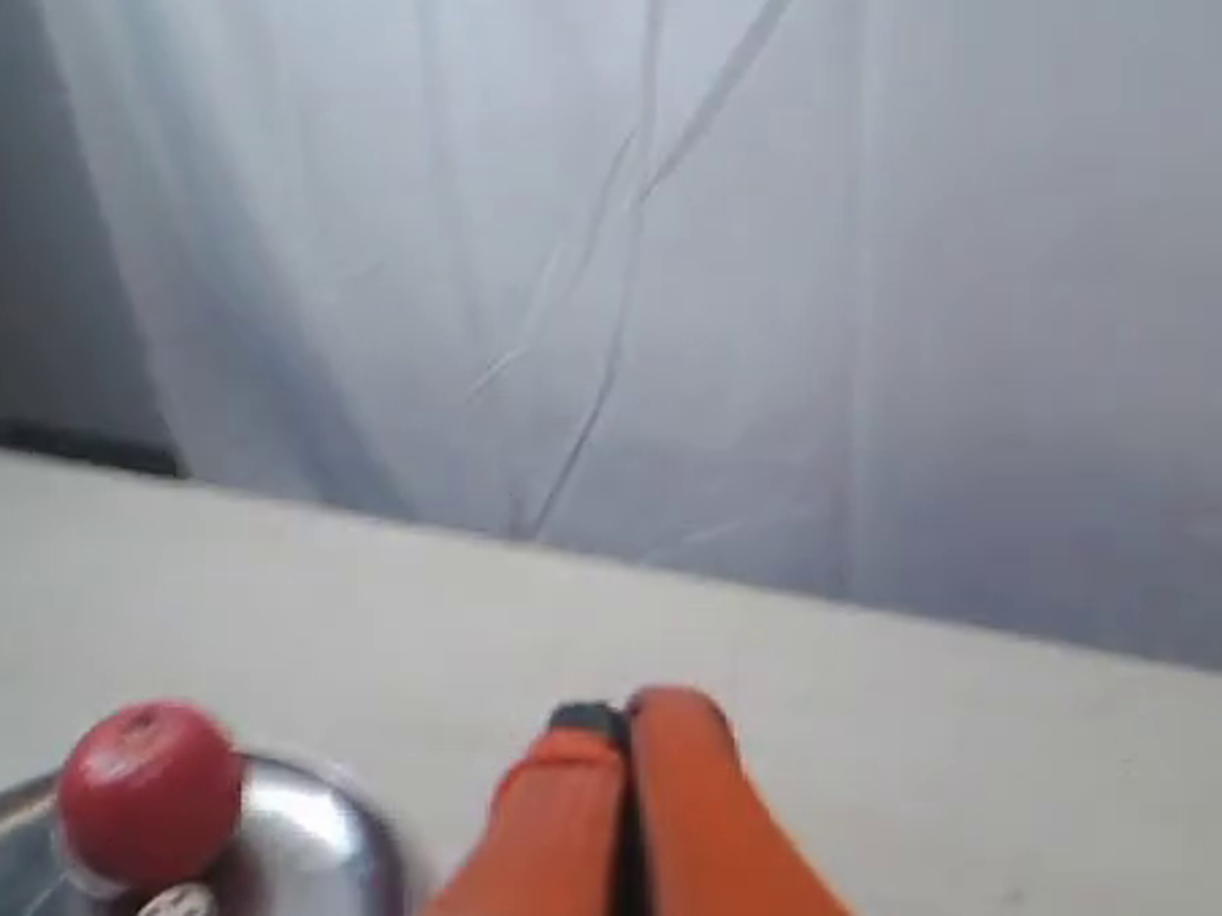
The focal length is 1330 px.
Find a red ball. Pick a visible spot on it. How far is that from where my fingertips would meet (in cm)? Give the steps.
Where the fingertips would meet: pixel (629, 802), depth ≈ 12.0 cm
Red ball: pixel (147, 795), depth ≈ 57.2 cm
Ahead = object depth - fingertip depth = 57.2 - 12.0 = 45.2 cm
Right of the fingertips ≈ -20.7 cm
Down from the fingertips ≈ 11.6 cm
Straight-line distance = sqrt(ahead^2 + right^2 + down^2) = sqrt(45.2^2 + (-20.7)^2 + 11.6^2) = 51.0 cm
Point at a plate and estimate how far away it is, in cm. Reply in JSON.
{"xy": [310, 876], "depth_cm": 60.3}
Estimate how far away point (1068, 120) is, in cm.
70.6
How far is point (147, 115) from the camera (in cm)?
98.5
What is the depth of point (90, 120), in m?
1.01
